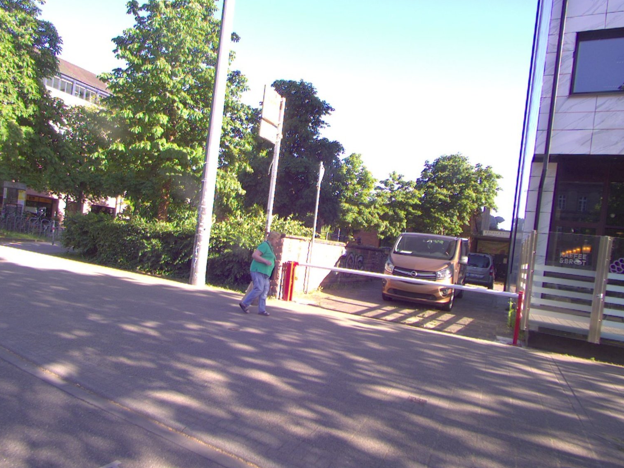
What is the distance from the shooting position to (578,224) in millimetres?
11825

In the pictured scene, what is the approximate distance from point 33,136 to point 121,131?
8795 mm

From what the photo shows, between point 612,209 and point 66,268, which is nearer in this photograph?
point 66,268

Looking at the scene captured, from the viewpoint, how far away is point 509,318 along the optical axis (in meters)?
9.77

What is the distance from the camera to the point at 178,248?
11903mm

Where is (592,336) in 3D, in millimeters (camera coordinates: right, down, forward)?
(4913, 1732, 7380)

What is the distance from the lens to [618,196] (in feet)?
40.5

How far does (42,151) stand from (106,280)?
1292 cm

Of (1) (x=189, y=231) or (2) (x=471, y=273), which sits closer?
(1) (x=189, y=231)

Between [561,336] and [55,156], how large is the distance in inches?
862

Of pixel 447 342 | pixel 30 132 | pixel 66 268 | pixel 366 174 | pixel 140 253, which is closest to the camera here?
pixel 447 342

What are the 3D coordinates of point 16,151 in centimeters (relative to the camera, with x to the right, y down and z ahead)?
(-1372, -367, 1829)

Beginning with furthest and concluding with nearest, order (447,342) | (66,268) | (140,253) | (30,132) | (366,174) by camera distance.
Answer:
(366,174)
(30,132)
(140,253)
(66,268)
(447,342)

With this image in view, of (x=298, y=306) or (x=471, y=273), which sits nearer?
(x=298, y=306)

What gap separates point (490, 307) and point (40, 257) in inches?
568

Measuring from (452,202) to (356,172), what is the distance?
9.05m

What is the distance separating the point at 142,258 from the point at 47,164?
11.1 meters

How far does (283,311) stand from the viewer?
852cm

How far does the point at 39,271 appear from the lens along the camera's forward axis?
10.1 meters

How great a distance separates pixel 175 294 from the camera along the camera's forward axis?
9004 mm

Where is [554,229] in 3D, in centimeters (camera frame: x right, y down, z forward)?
(689, -11, 1202)

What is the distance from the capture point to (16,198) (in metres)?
22.8

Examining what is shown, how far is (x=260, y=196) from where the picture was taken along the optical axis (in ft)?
74.4
